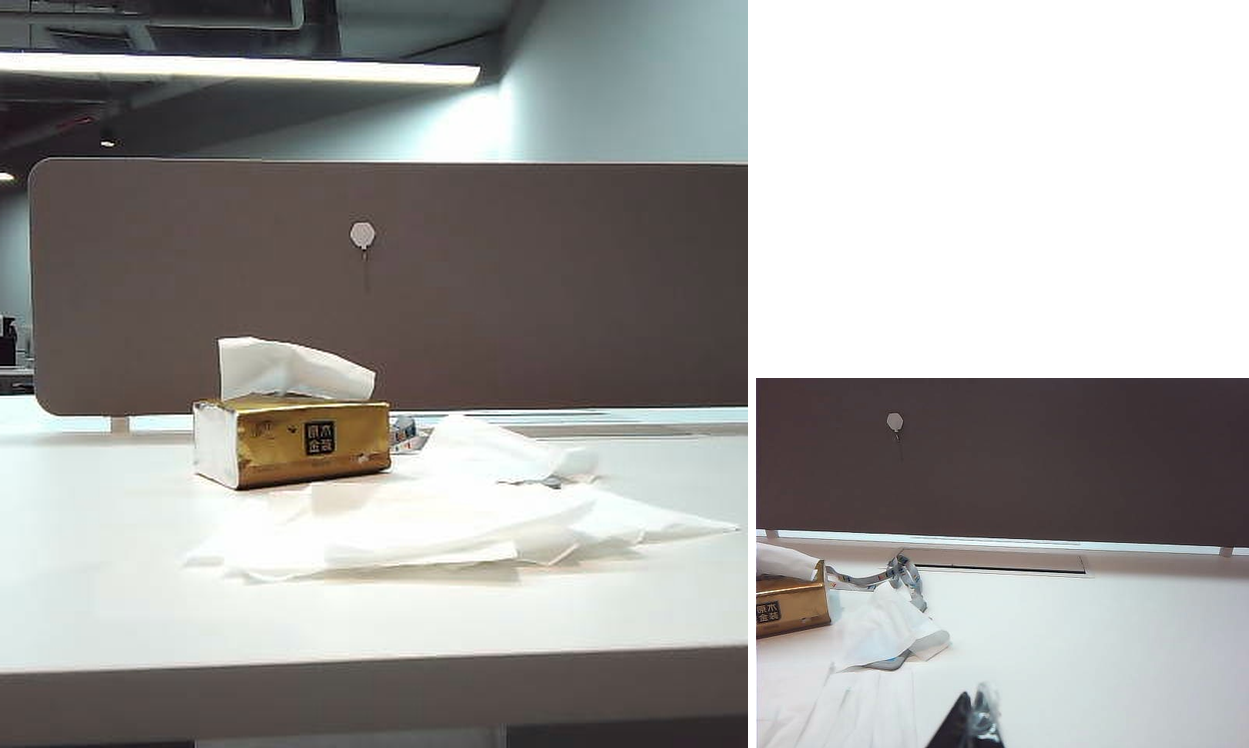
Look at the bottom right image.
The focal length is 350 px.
What is the distance between the camera and the card seen at (906, 652)? I need it in centimeters. A rough figure will do.
Answer:
41 cm
What is the distance between the camera and the surface at (914, 466)? I need it in centimeters. A rough figure will do.
Answer:
71 cm
What is the distance between the camera and the surface at (1031, 433)? I need it in centimeters. A rough figure will do.
Answer:
67 cm
What is the distance between the camera and the surface at (1184, 423)? I need it in centimeters. A rough figure will do.
Answer:
65 cm
